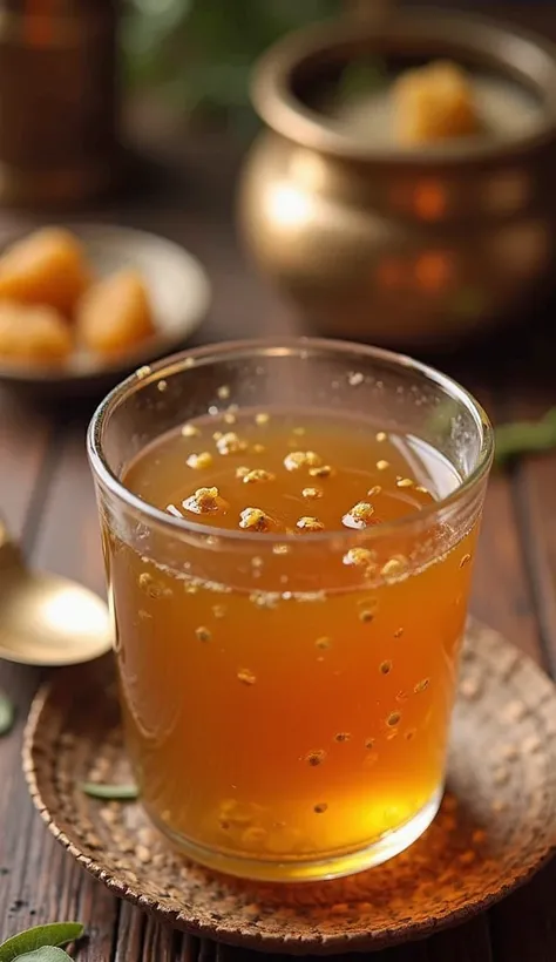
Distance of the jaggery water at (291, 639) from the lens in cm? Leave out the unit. 42.3
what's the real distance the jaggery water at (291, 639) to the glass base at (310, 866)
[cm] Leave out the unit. 5.5
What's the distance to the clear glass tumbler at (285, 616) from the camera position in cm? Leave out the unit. 42.0
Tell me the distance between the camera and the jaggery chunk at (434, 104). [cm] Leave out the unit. 66.0
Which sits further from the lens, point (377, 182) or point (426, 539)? point (377, 182)
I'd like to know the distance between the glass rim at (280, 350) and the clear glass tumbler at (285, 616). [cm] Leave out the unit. 8.2
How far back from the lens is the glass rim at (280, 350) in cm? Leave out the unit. 48.1
